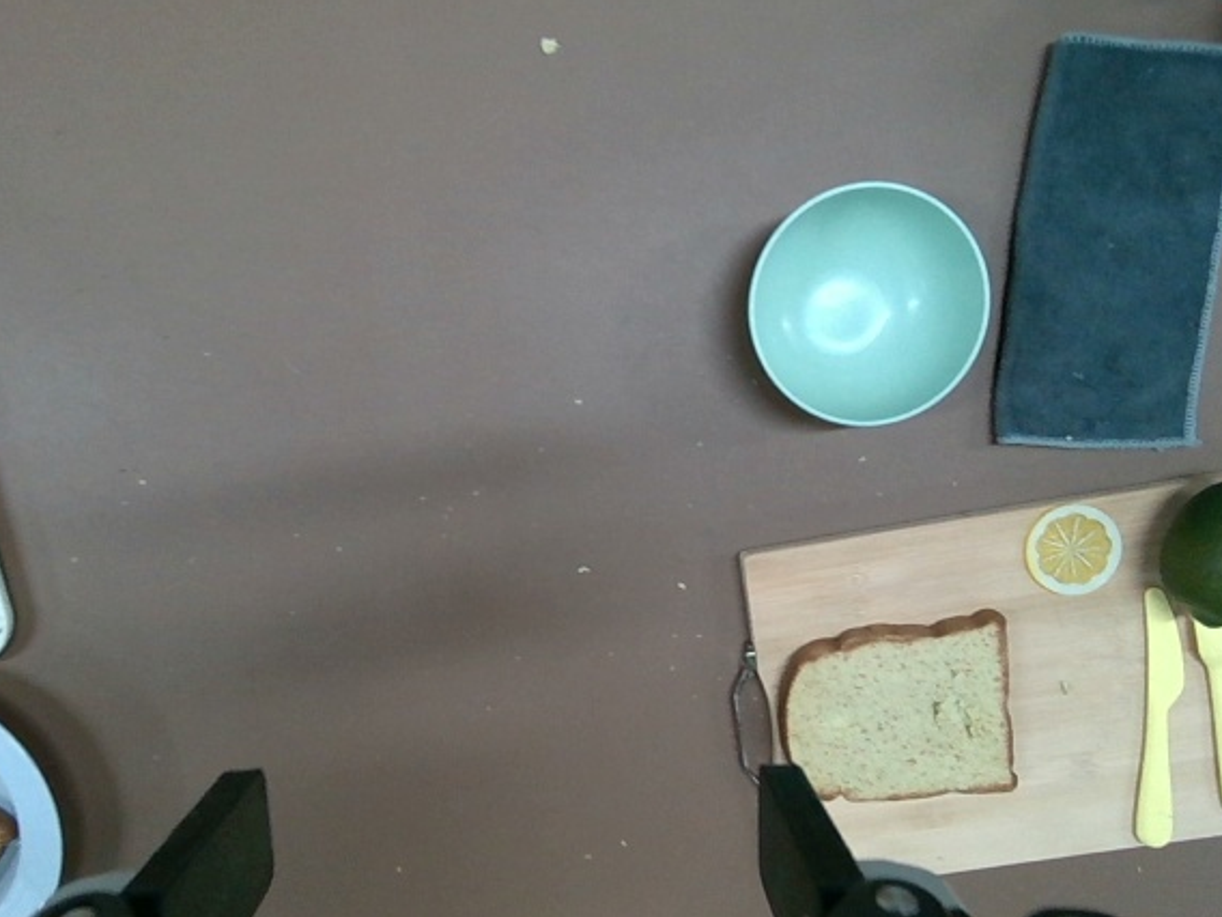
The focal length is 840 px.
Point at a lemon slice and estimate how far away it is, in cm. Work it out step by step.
Location: (1074, 547)
Edges: (1027, 549), (1121, 549)
Size in pixels = 1121 - 1027 = 94 px
Actual size ≈ 5.9 cm
Distance from the camera = focal length · actual size / size in pixels = 840 · 5.9 / 94 = 52.7 cm
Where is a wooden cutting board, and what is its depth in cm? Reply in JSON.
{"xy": [906, 575], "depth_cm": 52.3}
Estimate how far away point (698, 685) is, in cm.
54.9
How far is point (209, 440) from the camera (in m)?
0.533
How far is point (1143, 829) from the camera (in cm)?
53.8
